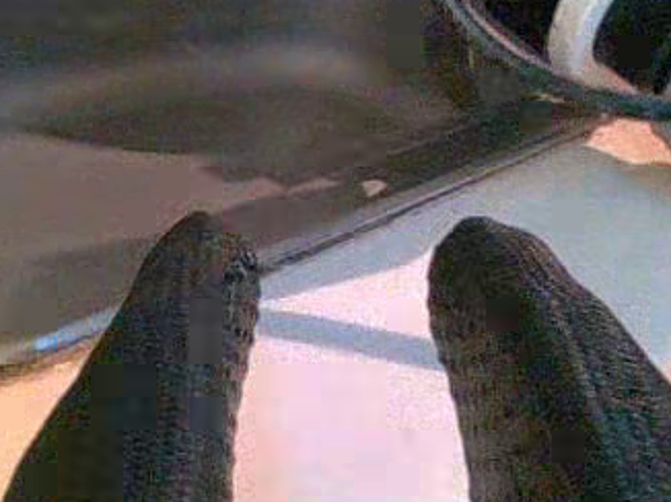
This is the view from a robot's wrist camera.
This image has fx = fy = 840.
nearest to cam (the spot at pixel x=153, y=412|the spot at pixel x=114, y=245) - the spot at pixel x=153, y=412
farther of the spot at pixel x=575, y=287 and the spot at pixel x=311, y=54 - the spot at pixel x=311, y=54
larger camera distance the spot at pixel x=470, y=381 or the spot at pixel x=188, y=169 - the spot at pixel x=188, y=169
